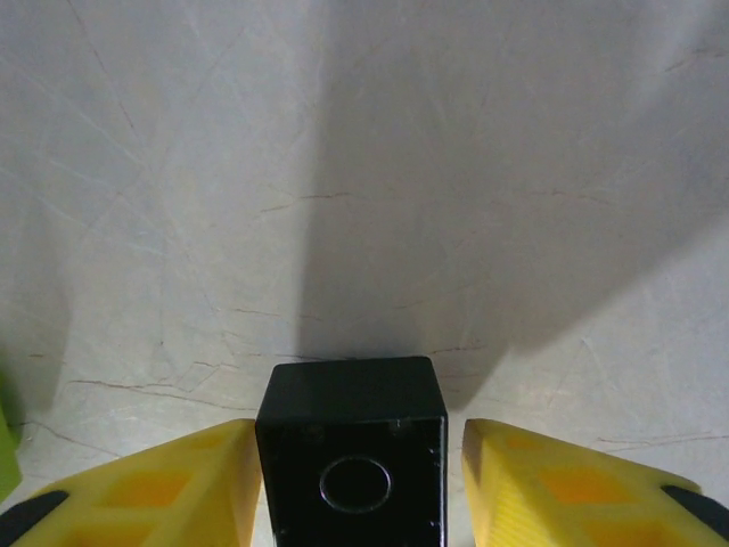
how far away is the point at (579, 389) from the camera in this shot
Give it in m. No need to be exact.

Close to 0.10 m.

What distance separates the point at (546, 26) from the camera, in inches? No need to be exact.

Approximately 3 in.

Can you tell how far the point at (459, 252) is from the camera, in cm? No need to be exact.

Approximately 9 cm.

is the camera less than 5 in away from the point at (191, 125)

Yes

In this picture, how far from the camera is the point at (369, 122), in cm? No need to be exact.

The point at (369, 122) sits about 8 cm away.

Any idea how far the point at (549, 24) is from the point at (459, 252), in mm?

Roughly 42 mm in a straight line.

